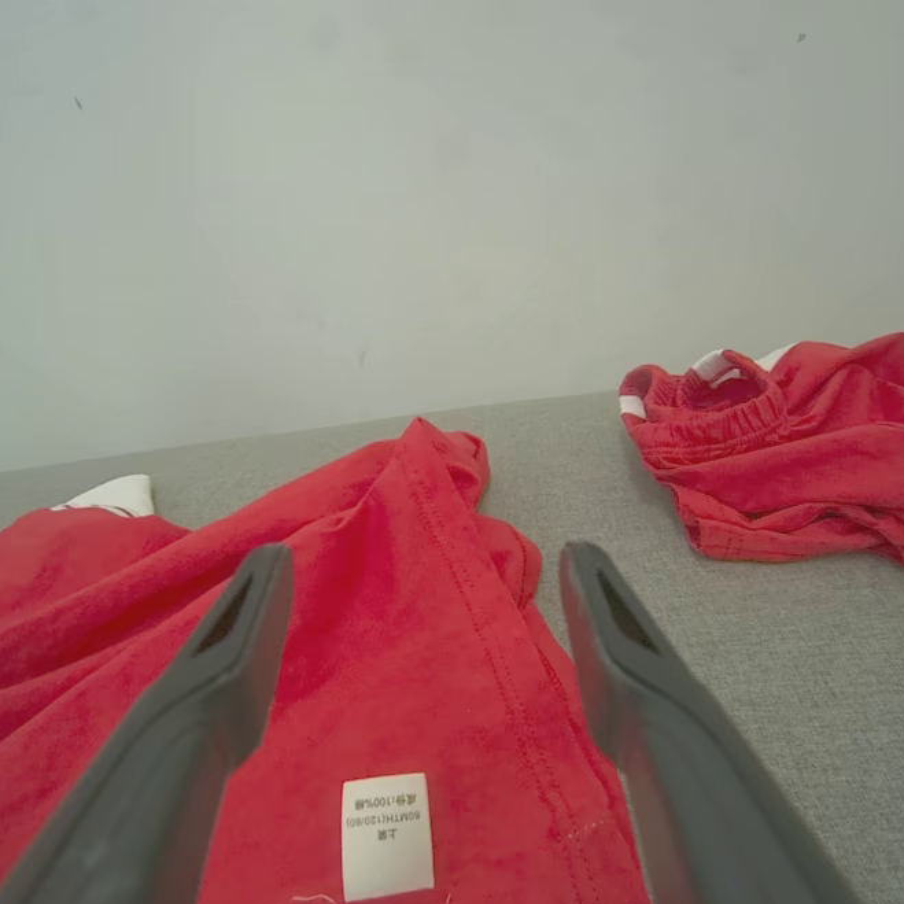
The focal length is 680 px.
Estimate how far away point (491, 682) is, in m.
0.221
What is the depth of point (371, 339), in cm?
54.2
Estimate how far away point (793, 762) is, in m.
0.198
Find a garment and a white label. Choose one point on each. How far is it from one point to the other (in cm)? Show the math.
Garment: at (818, 457), depth ≈ 26.3 cm
White label: at (386, 814), depth ≈ 18.6 cm
Difference across the image ≈ 19.1 cm
Depth difference = 26.3 − 18.6 = 7.7 cm
Total distance = √(difference across the image² + depth difference²) = √(19.1² + 7.7²) = 20.6 cm
